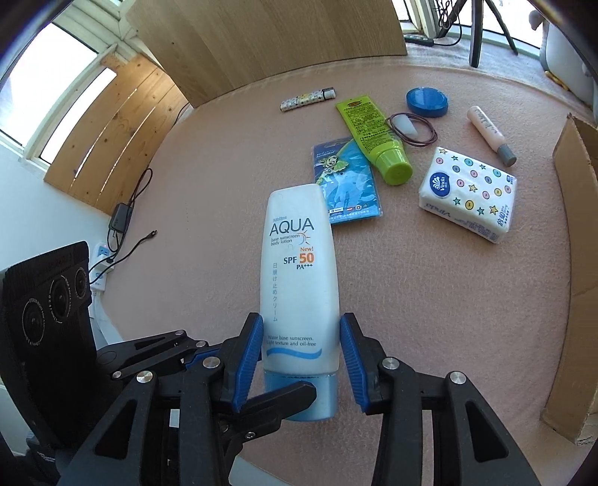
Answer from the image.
the point at (227, 245) depth	25.1 centimetres
the white AQUA sunscreen tube located at (299, 277) distance from lens	11.0 centimetres
the blue card packet located at (346, 183) to the green tube located at (374, 138) dist	5.5 centimetres
depth reading for the green tube located at (374, 138)	19.1 centimetres
